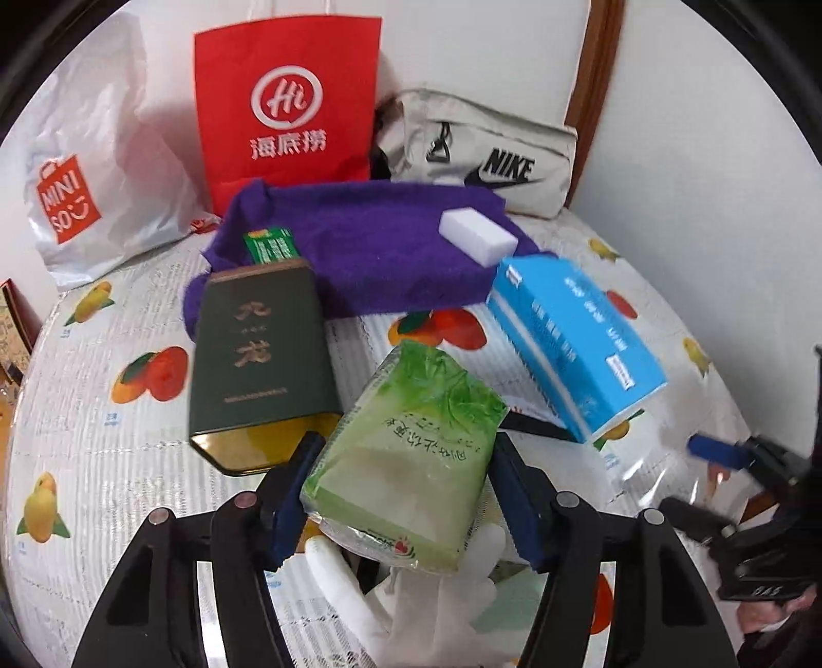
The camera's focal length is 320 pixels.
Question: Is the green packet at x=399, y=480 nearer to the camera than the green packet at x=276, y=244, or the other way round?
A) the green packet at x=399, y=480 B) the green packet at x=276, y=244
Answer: A

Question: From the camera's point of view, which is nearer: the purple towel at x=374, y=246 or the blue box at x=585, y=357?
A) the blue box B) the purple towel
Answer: A

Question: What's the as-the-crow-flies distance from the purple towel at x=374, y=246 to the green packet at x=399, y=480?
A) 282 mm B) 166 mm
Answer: A

